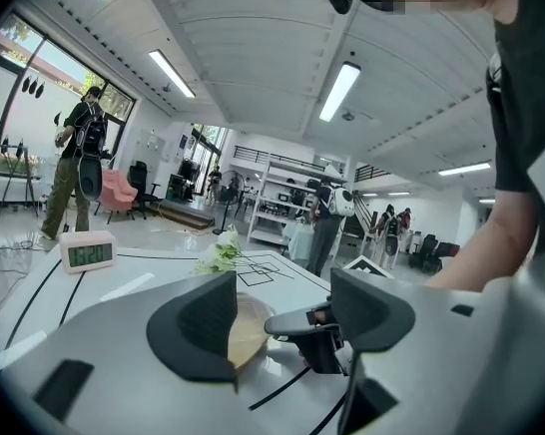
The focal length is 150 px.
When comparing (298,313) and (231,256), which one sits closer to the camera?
(298,313)

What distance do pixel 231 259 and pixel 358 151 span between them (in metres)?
4.10

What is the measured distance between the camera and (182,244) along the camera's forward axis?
216.2 centimetres

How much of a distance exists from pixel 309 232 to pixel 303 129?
2.29 meters

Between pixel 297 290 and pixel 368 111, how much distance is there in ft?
9.44

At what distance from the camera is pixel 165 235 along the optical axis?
2238 mm

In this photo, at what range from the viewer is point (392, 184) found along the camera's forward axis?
384.5cm

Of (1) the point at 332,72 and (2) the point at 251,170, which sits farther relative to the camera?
(2) the point at 251,170

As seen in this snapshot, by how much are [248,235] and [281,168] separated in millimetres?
1671

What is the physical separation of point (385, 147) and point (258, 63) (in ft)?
10.03

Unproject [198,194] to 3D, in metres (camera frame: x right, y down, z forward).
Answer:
(-2.325, -0.697, 4.438)

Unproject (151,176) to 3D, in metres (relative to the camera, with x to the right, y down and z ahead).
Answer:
(-2.995, -0.941, 3.096)

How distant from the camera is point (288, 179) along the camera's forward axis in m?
3.40

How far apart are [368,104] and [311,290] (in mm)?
2740

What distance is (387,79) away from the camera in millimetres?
1107

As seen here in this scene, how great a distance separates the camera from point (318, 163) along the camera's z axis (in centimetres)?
383.4

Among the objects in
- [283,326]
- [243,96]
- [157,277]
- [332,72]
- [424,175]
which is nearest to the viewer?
[283,326]

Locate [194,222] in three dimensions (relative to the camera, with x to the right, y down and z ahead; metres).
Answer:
(-1.656, 0.136, 3.035)

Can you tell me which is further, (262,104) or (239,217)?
(239,217)

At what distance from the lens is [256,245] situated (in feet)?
9.78

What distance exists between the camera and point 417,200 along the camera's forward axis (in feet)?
11.99

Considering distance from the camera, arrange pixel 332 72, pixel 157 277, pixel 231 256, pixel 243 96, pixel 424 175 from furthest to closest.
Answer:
pixel 424 175 → pixel 243 96 → pixel 332 72 → pixel 231 256 → pixel 157 277

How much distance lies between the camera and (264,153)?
154.42 inches
